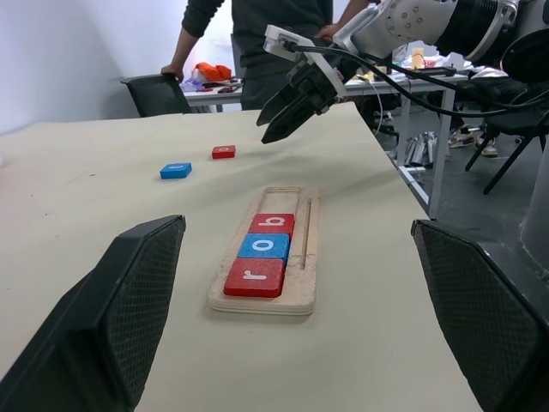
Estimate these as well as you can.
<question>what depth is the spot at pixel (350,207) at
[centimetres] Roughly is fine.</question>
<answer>Around 28 centimetres</answer>
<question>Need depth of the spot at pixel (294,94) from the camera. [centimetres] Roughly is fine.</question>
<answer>Around 38 centimetres</answer>
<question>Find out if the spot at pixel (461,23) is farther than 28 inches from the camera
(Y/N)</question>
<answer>N</answer>
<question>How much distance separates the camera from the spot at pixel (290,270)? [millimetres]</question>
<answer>Around 197 millimetres</answer>
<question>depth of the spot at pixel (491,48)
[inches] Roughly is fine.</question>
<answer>Around 12 inches</answer>
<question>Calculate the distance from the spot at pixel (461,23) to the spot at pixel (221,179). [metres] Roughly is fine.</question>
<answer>Around 0.27 metres</answer>
